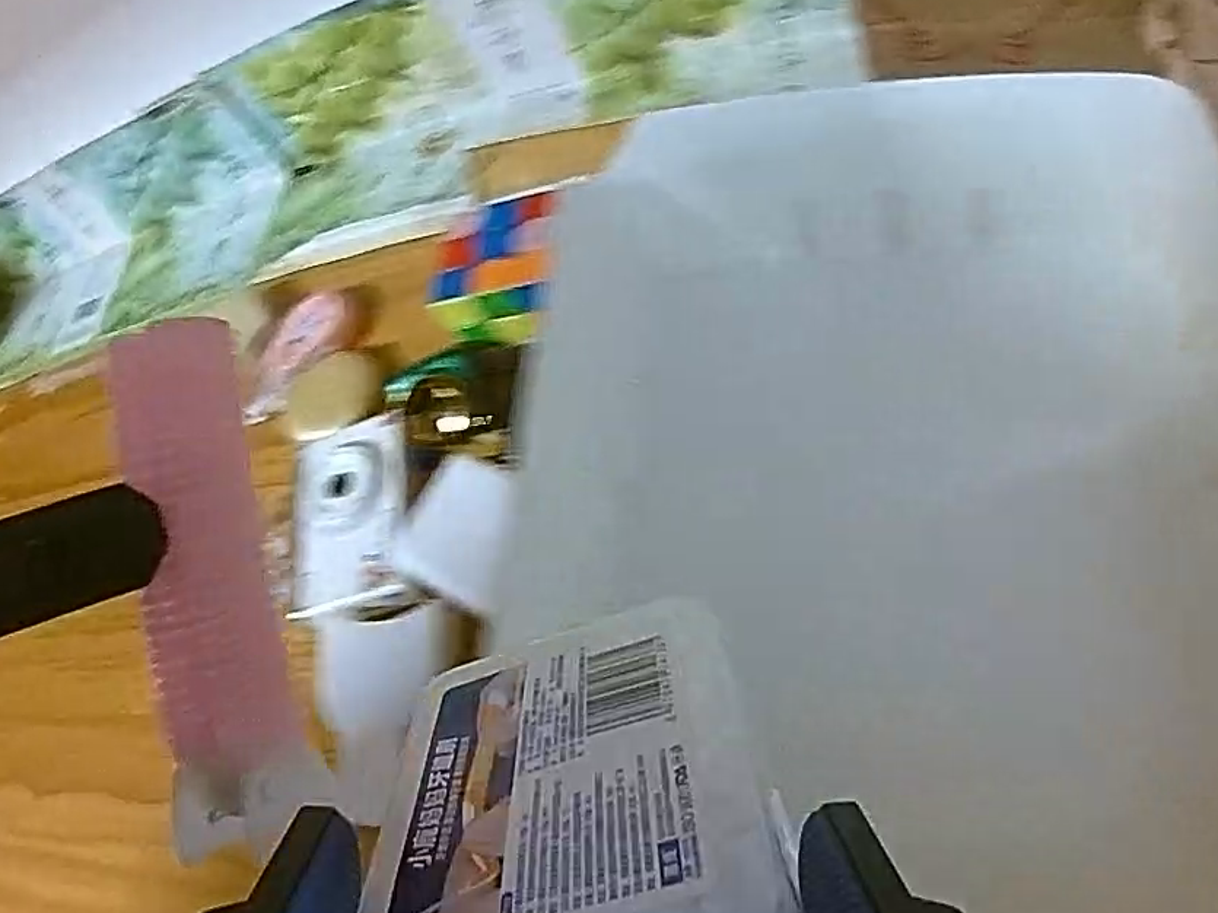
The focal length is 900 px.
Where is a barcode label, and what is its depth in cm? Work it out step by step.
Position in the image: (629, 680)
Edge pixels: (583, 697), (668, 674)
Span in the image = sqrt((668 - 583)^2 + (697 - 674)^2) = 88 px
Physical span ≈ 1.3 cm
Distance from the camera = focal length * physical span / span in the image = 900 * 1.3 / 88 = 13.3 cm
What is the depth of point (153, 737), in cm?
40.3
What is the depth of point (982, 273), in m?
0.333
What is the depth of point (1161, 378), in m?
0.289
